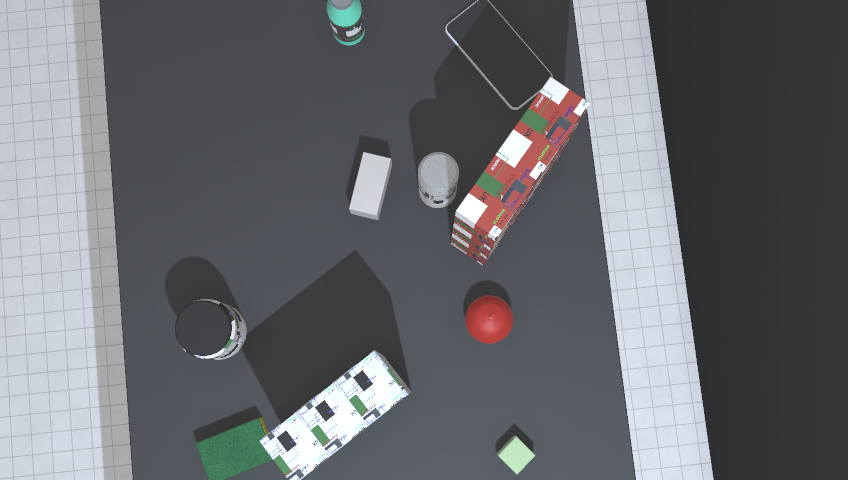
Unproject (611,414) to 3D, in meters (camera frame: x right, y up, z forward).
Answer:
(0.257, -0.239, 1.441)

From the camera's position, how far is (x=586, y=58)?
7.202 feet

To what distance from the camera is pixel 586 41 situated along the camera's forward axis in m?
2.200

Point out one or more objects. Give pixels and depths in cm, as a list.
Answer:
- can [438,179]: 134.9 cm
- jar [210,329]: 134.7 cm

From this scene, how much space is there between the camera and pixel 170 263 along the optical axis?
1.471 m

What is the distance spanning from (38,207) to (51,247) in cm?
8.8

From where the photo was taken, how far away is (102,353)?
83.38 inches

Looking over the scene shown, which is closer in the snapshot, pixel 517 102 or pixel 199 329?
pixel 199 329

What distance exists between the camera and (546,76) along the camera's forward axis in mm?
1496

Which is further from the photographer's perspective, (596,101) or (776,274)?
(596,101)

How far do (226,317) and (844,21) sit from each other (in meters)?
0.842

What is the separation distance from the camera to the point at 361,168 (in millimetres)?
1441

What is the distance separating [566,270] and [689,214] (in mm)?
667

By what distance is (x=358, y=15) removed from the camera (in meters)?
1.421

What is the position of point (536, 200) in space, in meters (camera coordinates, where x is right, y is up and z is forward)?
(0.158, 0.056, 1.480)

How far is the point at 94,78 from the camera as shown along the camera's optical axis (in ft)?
7.198

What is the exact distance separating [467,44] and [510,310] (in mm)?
388

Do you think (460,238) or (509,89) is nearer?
(460,238)
